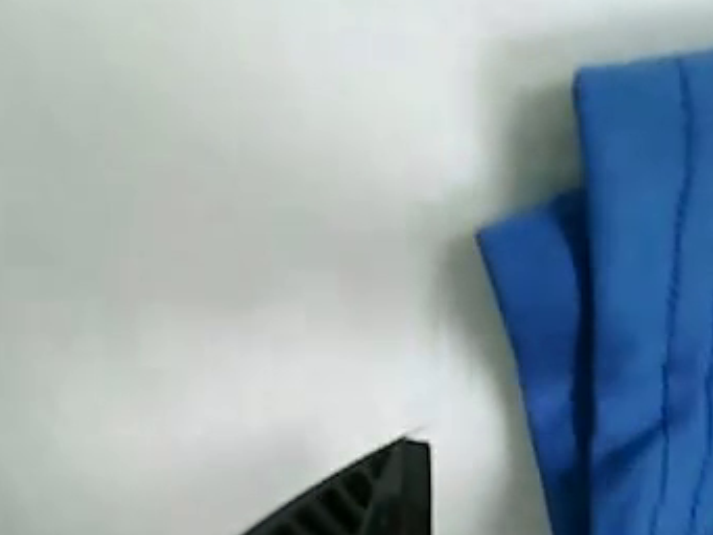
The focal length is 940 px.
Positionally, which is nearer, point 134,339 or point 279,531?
point 279,531

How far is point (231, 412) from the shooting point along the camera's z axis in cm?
15.9

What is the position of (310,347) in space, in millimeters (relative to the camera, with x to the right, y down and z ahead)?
(-7, 13, 153)

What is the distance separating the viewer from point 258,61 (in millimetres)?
139

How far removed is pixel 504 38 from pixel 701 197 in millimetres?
36

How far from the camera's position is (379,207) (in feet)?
0.472

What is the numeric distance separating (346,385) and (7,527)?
6.7cm

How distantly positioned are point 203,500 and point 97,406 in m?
0.024

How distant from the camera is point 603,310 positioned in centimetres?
13.8

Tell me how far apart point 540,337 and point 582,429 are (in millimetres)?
18

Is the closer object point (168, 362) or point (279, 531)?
point (279, 531)

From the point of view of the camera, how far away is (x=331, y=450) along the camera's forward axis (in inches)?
6.30

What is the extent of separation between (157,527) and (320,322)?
50mm

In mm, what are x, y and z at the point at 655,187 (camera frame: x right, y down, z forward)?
(43, -12, 133)

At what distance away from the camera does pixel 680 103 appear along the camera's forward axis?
0.130 meters

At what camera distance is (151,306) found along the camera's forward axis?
0.154 meters

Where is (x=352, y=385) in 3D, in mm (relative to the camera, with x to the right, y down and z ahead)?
(-1, 19, 155)

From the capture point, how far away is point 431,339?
0.494 feet

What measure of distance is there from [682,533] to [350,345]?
65 millimetres

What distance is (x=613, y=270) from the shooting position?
13.6 cm
